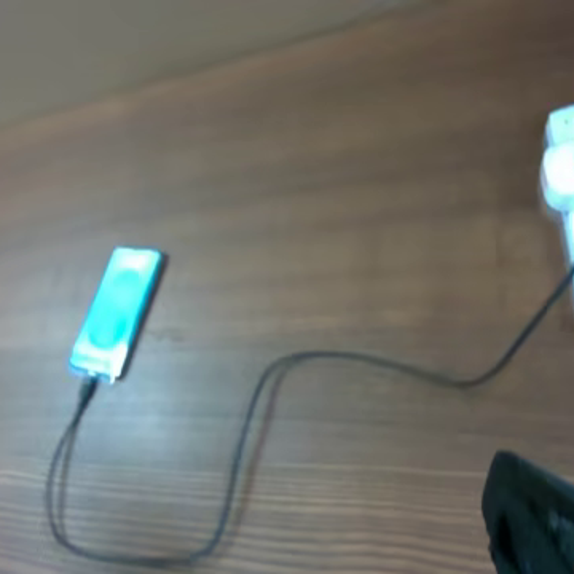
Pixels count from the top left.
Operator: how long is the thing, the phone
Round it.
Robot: 15 cm
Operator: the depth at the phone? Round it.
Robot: 54 cm
